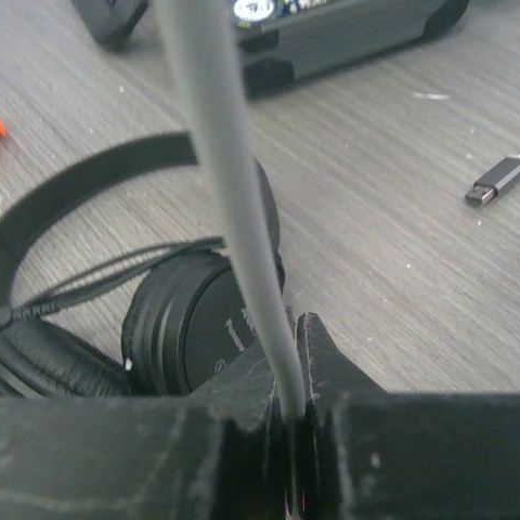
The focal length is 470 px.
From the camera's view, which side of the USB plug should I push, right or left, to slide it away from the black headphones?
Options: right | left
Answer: left
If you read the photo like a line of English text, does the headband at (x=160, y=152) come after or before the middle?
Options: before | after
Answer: before
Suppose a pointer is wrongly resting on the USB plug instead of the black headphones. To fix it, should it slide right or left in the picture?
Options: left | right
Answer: left
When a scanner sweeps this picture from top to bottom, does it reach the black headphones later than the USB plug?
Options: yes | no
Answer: yes
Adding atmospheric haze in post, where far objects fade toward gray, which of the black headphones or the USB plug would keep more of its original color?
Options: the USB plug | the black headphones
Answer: the black headphones
